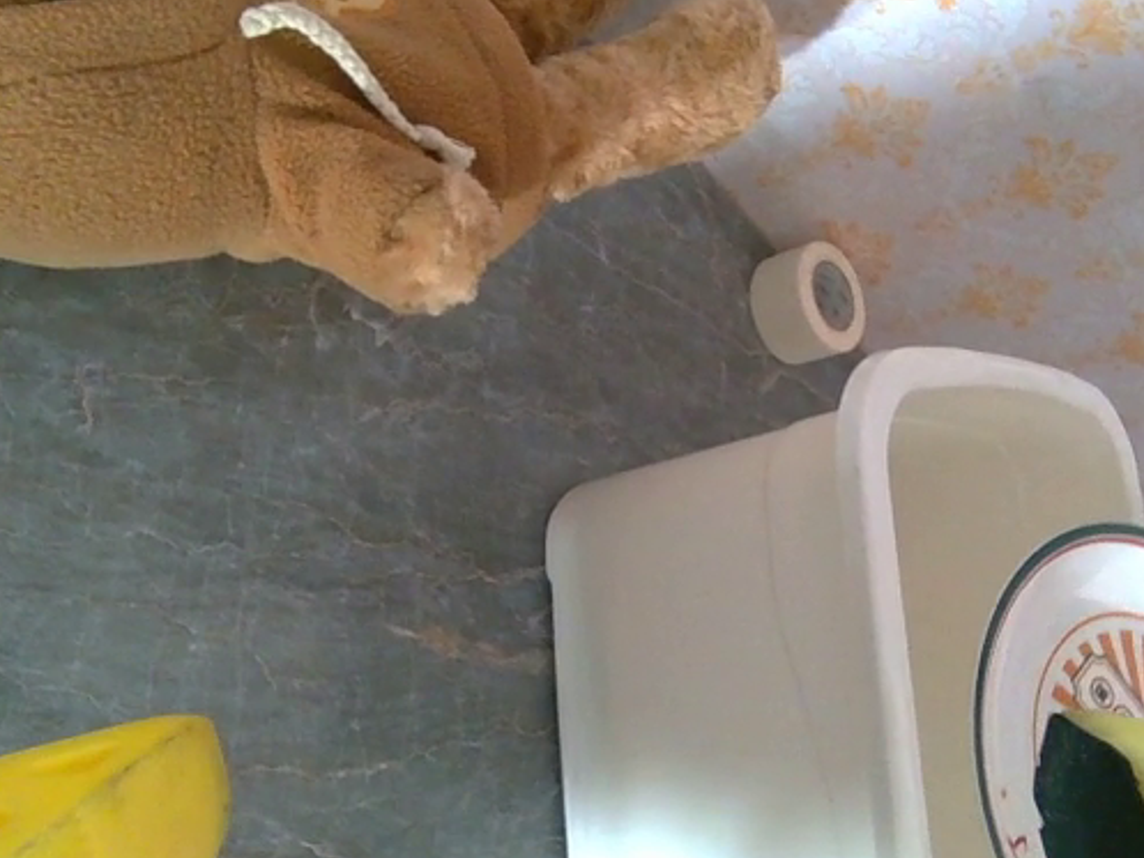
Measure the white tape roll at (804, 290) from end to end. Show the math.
Physical span ≈ 6.3 cm
Endpoints: (790, 252), (825, 357)
Span in the image = sqrt((825 - 790)^2 + (357 - 252)^2) = 111 px
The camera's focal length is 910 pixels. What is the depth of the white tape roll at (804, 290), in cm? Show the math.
Distance from the camera = focal length * physical span / span in the image = 910 * 6.3 / 111 = 51.6 cm
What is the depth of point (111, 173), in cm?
22.8
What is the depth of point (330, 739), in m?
0.32
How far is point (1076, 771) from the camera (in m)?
0.09
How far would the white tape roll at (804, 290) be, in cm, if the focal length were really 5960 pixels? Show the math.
Distance from the camera = focal length * physical span / span in the image = 5960 * 6.3 / 111 = 338.3 cm
